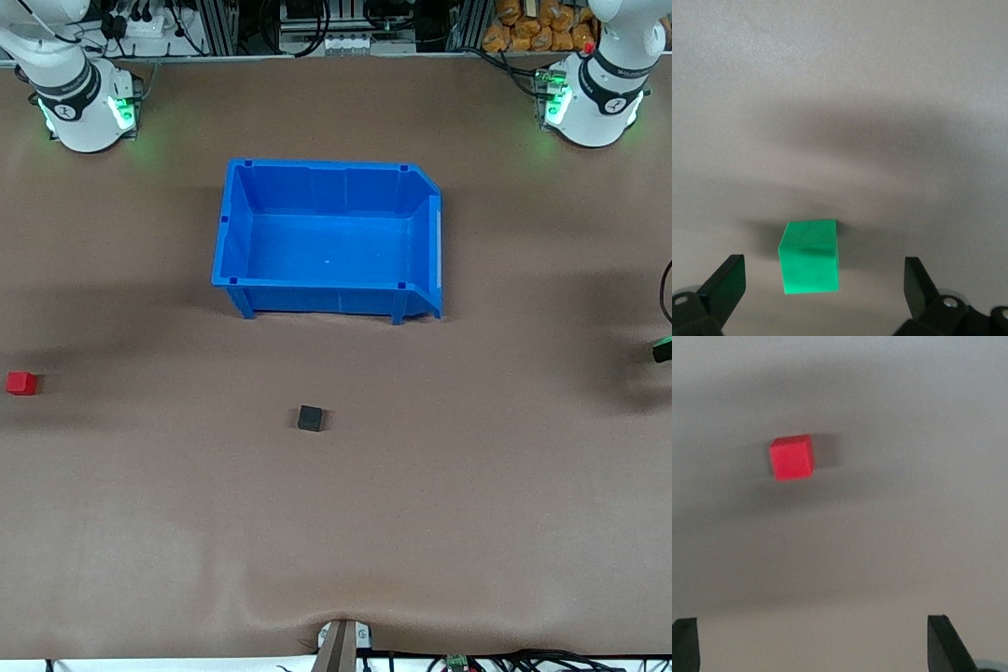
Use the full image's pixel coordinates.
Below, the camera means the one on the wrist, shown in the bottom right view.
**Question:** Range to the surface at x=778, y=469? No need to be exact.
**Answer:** In this image, the depth of the surface at x=778, y=469 is roughly 0.37 m.

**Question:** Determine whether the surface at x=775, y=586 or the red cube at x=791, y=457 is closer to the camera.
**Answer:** Between the surface at x=775, y=586 and the red cube at x=791, y=457, the one more in the foreground is the red cube at x=791, y=457.

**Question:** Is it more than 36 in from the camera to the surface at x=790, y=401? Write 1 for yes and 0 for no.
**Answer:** 0

